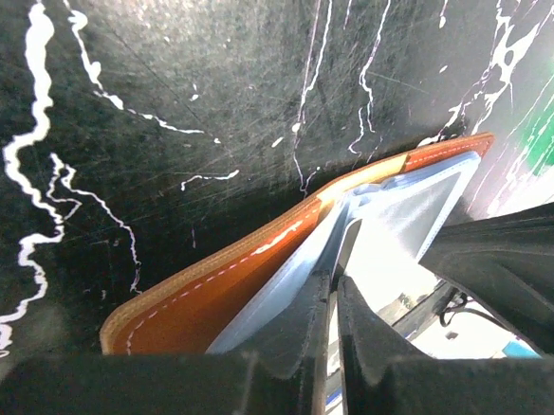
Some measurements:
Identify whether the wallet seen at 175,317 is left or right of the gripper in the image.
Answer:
left
